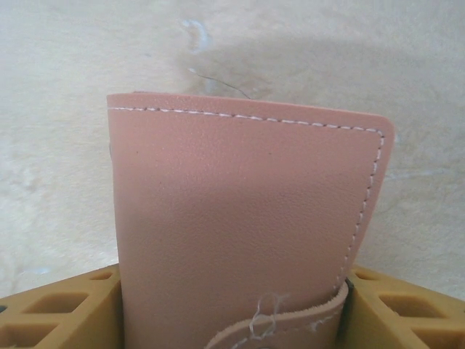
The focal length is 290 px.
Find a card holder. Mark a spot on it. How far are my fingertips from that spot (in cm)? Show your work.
Where the fingertips would meet: at (232, 276), depth ≈ 9.4 cm
Card holder: at (247, 218), depth ≈ 6.1 cm
Ahead = object depth − fingertip depth = 6.1 − 9.4 = -3.3 cm
Right of the fingertips ≈ 0.3 cm
Down from the fingertips ≈ -2.4 cm
Total distance = √(ahead² + right² + down²) = √((-3.3)² + 0.3² + (-2.4)²) = 4.1 cm
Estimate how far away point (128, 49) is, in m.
0.12
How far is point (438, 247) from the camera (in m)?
0.10
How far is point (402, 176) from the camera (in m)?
0.10
